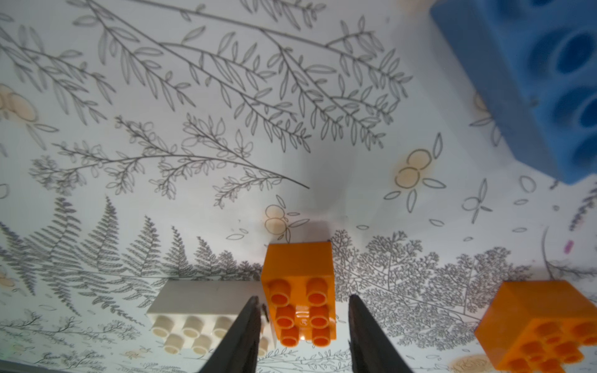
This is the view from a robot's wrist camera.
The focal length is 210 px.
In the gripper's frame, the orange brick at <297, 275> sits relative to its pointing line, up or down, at 17 mm up.
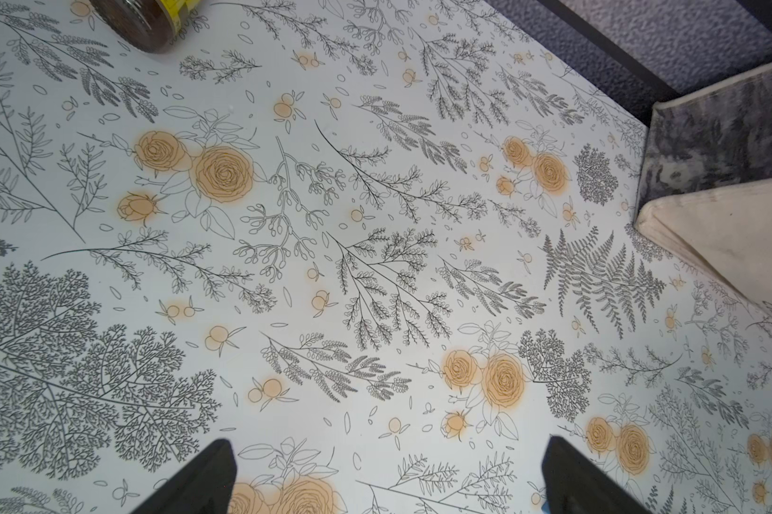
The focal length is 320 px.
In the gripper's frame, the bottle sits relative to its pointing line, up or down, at 131 mm up.
